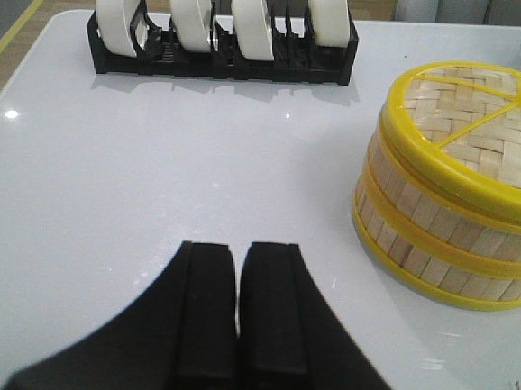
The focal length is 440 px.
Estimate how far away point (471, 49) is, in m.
0.79
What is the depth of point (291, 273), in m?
0.10
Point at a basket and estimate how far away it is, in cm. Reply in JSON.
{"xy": [441, 195], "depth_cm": 36.5}
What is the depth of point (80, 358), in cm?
6.9
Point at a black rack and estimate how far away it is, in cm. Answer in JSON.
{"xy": [301, 60], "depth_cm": 70.4}
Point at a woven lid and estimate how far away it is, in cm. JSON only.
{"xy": [452, 123], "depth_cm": 38.3}
